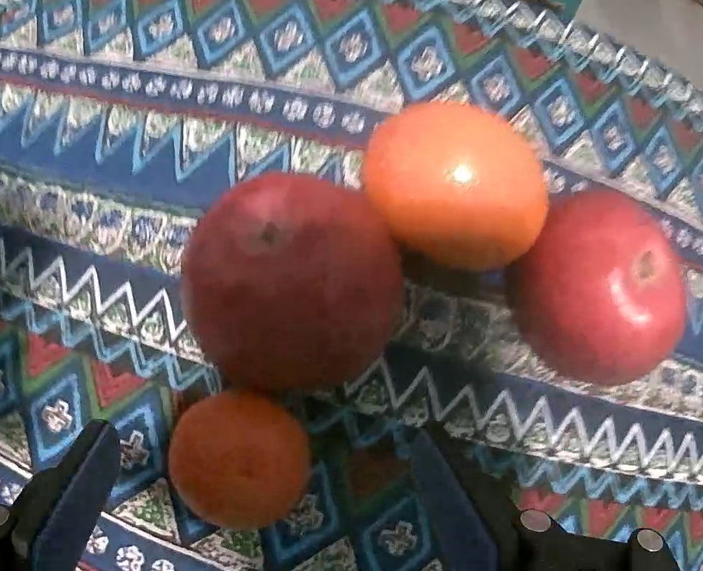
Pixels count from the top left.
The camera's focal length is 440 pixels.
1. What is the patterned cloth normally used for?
It is normally used to cover and decorate a surface such as a table.
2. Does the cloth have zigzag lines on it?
Yes, the cloth has zigzag lines on it.
3. Distance of the small tangerine at (x=239, y=458) from the lens in centimetres?
11.4 cm
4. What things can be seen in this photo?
Two red fruits, two orange fruits, a patterned cloth and black gripper fingers.
